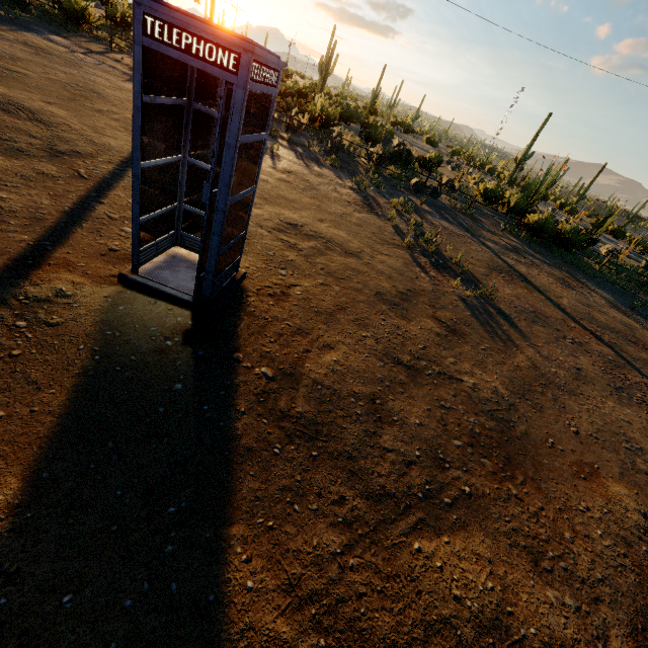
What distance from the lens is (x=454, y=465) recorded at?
11.5 ft

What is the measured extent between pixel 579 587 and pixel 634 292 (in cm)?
2005

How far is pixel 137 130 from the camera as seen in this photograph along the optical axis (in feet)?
9.98

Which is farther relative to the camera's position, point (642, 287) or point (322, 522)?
point (642, 287)

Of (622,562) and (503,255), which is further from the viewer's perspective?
(503,255)

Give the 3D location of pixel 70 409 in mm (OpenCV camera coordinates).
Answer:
(-2038, 687, 2604)

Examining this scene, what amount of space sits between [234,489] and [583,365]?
755cm

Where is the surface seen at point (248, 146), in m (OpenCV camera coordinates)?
(-0.78, -1.83, 3.34)

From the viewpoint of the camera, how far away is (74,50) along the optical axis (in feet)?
45.2

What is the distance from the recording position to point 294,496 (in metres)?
2.67

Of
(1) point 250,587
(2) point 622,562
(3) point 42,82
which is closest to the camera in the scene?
(1) point 250,587

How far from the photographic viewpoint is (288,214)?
7840 millimetres

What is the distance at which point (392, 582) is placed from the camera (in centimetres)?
242

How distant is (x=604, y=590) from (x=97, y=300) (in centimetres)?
576

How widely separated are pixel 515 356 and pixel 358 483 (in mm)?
4673

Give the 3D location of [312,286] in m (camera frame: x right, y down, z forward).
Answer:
(-0.20, -0.65, 5.52)

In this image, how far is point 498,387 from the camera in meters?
5.04

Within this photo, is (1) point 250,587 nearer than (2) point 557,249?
Yes

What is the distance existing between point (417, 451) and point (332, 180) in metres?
11.1

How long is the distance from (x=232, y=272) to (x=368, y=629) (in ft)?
13.0

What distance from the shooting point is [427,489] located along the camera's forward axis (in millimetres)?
3160

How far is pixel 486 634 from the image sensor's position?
2.35m

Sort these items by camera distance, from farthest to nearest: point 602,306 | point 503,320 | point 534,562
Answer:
point 602,306 → point 503,320 → point 534,562
